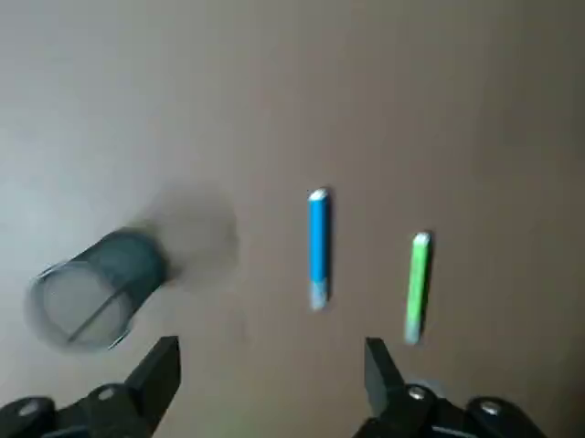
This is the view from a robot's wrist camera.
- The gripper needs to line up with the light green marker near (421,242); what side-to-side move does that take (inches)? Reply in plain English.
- Measured left/right from the fingertips, the light green marker near (421,242) sits 5.5 in right.
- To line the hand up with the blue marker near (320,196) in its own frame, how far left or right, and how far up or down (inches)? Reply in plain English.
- Aligning the claw with the blue marker near (320,196) in the end effector's frame takes 1.3 in right and 2.2 in up.
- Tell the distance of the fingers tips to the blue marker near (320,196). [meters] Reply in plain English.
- The blue marker near (320,196) is located 0.215 m from the end effector's fingertips.
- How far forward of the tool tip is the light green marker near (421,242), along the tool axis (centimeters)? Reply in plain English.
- Along where the gripper points, the separation between its tips and the light green marker near (421,242) is 21.2 cm.
